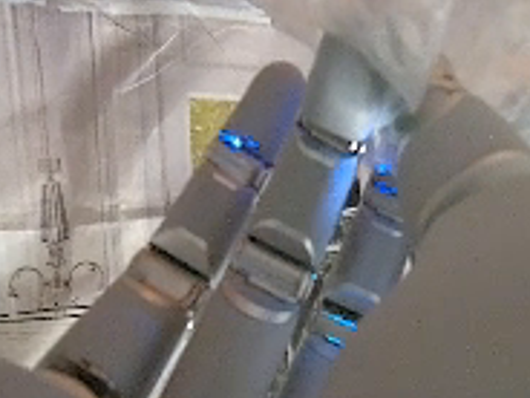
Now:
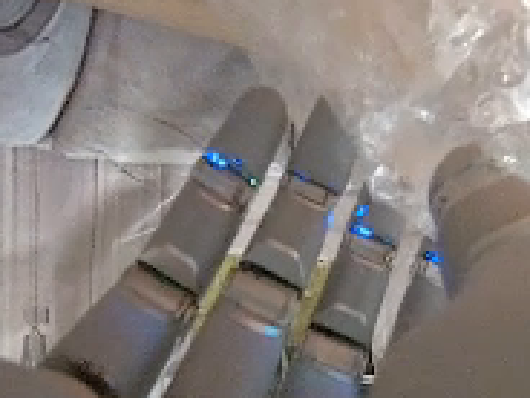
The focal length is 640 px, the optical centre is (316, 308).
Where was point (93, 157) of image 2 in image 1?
[86, 10]
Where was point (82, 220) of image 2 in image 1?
[81, 74]
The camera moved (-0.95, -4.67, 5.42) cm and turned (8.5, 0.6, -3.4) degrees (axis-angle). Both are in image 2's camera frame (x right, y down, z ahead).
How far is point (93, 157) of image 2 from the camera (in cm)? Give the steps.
Same point in image 1: (86, 10)
Lens distortion: small, but non-square pixels can throw off triangulation
Estimated depth ~ 48.8 cm
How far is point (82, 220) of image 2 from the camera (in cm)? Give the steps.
Same point in image 1: (81, 74)
Lens distortion: small, but non-square pixels can throw off triangulation
Estimated depth ~ 48.8 cm
